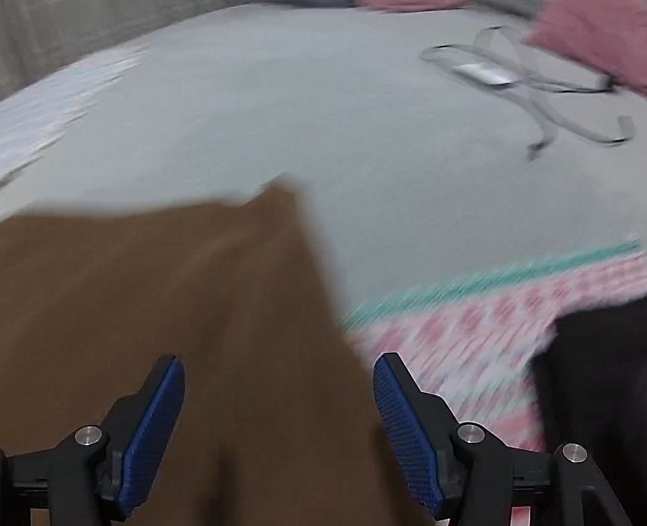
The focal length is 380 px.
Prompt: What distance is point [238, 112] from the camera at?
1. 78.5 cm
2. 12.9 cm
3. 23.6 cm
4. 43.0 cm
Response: 4

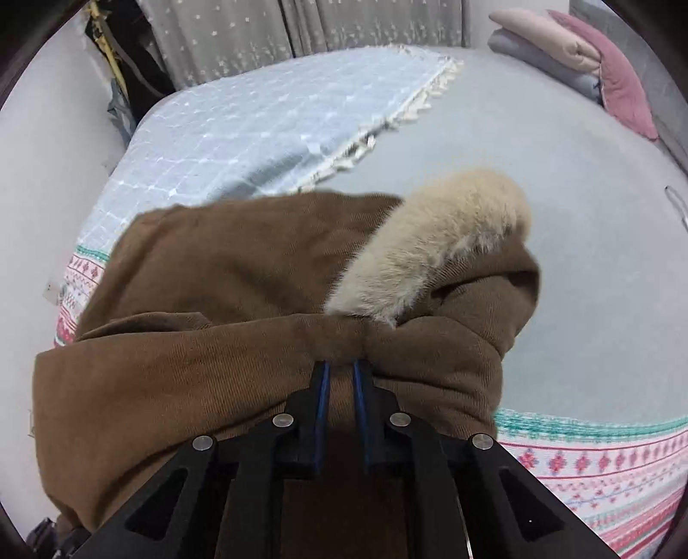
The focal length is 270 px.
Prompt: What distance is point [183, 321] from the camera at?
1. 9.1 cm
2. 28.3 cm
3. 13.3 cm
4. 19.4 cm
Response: 3

